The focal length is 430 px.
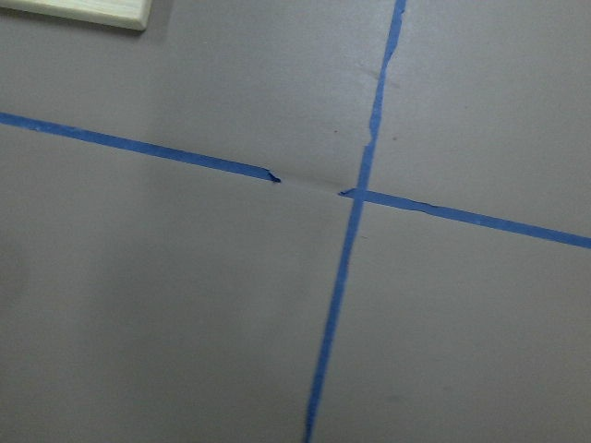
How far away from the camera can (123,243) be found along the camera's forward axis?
1.232ft

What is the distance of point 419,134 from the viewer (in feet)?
1.293

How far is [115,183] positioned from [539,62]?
0.409 meters

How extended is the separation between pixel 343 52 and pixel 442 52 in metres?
0.093

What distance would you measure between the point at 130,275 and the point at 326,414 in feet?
0.688

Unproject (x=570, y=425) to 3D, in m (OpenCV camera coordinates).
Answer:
(0.245, 0.184, 0.380)

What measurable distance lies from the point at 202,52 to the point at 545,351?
1.355ft

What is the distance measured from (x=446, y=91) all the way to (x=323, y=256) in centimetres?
19.2

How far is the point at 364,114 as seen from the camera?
393 mm

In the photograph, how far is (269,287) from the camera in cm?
37.8

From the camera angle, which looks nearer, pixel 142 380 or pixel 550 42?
pixel 142 380

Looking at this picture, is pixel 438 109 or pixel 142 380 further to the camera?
pixel 438 109

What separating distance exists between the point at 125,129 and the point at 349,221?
218 millimetres

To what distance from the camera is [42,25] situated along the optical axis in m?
0.387

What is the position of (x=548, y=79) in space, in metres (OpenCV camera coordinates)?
(0.238, -0.133, 0.403)

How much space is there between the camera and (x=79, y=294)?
1.216ft

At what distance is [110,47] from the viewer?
1.274 ft

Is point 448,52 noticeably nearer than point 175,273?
No

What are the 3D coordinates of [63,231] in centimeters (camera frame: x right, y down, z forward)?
(-20.5, 1.0, 37.4)

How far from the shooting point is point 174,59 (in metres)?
0.390

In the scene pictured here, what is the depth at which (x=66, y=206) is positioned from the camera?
37.6cm
